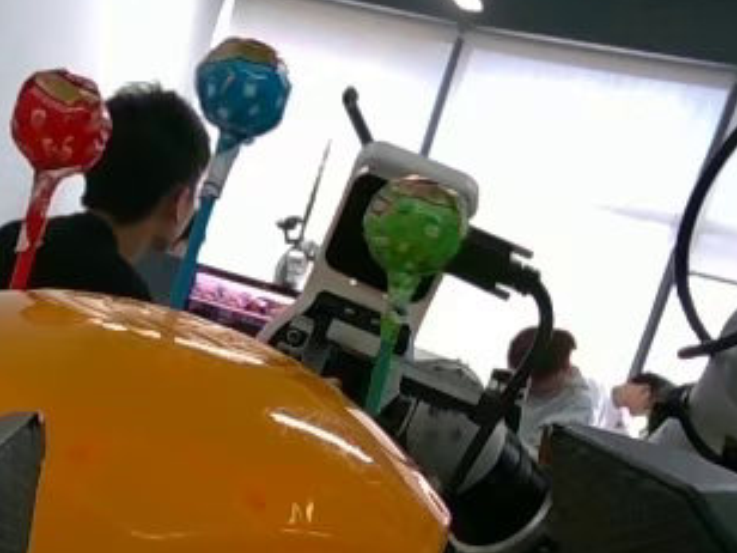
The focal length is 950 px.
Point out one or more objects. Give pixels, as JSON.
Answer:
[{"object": "person", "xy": [111, 209]}]

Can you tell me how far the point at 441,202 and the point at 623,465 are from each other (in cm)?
18.6

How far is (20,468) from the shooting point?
0.090m

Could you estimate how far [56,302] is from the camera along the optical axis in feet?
0.564

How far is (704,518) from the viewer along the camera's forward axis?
0.249 feet

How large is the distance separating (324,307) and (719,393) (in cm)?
16.9

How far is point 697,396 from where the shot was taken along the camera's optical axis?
16.43 inches

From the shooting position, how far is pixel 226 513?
0.133 meters

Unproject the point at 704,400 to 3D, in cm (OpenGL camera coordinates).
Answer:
(13.6, -5.2, -40.6)

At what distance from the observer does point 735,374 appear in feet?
1.255

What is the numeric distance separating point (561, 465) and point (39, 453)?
0.191 feet

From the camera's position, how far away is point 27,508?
92 mm

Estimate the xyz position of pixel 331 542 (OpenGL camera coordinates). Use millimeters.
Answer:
(-6, -40, -141)

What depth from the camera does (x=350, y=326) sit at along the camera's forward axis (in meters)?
0.332
